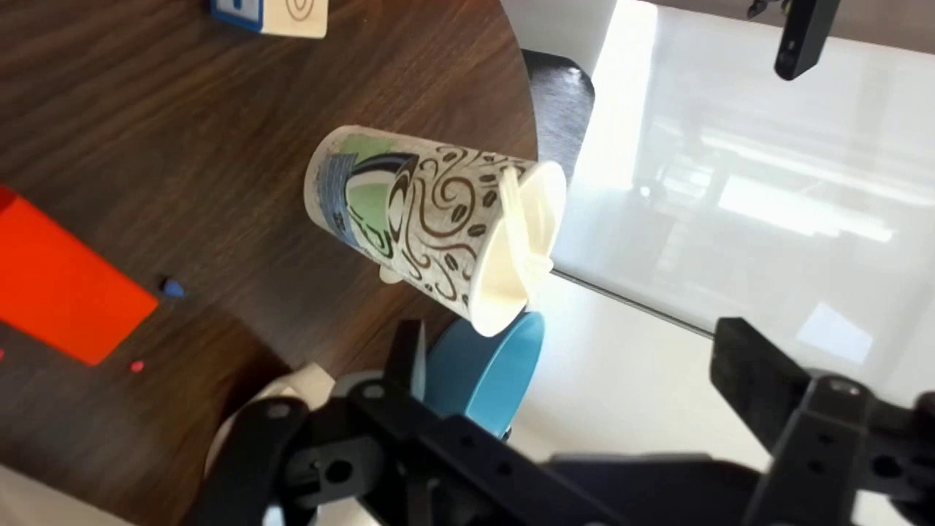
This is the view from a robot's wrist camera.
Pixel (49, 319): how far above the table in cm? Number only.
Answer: 4.2
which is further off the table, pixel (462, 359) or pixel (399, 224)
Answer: pixel (399, 224)
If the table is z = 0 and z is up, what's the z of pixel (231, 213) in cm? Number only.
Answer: 0.0
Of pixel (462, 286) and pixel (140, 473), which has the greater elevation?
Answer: pixel (462, 286)
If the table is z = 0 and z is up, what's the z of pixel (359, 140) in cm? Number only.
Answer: 2.2
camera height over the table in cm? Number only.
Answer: 19.7
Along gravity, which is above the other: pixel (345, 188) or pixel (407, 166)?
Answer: pixel (407, 166)
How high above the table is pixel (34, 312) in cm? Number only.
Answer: 4.2
